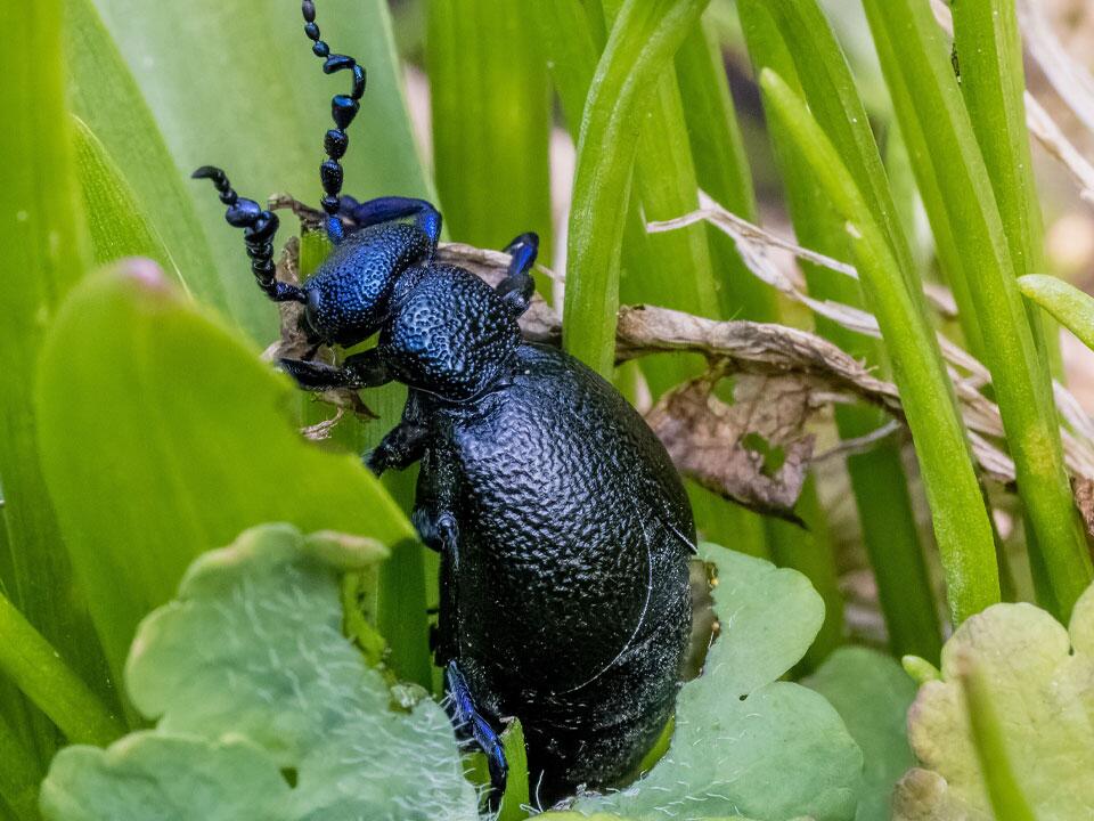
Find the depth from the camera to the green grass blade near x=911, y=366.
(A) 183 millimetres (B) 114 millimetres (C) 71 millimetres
C
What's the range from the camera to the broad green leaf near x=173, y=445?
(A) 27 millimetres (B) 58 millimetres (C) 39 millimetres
B
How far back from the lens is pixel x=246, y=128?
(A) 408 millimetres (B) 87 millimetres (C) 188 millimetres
B
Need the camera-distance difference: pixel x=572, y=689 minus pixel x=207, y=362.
24 millimetres
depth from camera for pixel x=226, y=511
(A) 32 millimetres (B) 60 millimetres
B
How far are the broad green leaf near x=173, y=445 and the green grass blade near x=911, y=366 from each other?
31 millimetres
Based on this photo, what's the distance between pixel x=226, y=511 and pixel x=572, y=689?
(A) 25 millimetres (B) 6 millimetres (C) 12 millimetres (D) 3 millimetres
A
